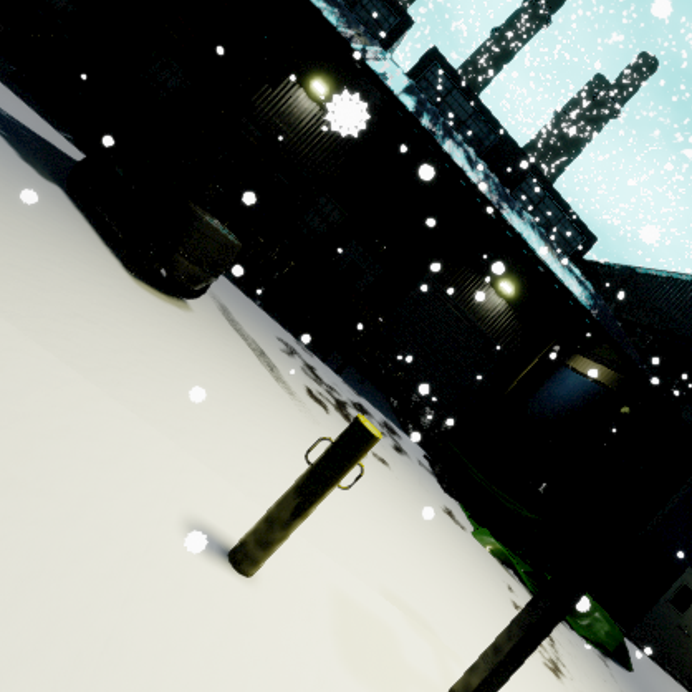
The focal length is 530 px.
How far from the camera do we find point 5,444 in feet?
9.58

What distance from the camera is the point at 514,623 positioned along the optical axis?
4.03m

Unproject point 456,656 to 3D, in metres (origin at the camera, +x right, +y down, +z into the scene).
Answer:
(1.00, 2.68, 4.78)

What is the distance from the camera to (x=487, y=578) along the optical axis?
8.27 meters

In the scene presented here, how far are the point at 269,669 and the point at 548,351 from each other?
1875 cm

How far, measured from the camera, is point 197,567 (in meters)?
3.21

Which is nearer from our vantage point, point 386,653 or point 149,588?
point 149,588

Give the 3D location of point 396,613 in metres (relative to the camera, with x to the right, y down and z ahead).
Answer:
(0.46, 2.19, 4.57)

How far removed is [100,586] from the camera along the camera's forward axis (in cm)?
262

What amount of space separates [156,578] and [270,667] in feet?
2.52

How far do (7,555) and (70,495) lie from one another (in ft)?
1.78

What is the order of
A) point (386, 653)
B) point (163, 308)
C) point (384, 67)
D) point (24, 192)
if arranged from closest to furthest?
point (386, 653), point (24, 192), point (163, 308), point (384, 67)

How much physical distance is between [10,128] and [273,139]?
9.68 m

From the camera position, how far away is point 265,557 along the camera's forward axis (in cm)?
347

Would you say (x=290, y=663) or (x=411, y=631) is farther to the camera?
(x=411, y=631)

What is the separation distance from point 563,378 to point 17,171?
1769 centimetres

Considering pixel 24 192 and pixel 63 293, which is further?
pixel 24 192

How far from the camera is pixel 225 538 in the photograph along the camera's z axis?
3.66 m

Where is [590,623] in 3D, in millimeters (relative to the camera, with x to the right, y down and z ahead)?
(4897, 5452, 10410)

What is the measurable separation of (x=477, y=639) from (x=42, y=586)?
16.2ft

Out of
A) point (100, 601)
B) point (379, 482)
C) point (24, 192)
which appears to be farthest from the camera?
point (379, 482)

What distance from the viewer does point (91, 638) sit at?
7.86 ft

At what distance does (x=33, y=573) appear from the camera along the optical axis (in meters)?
2.44
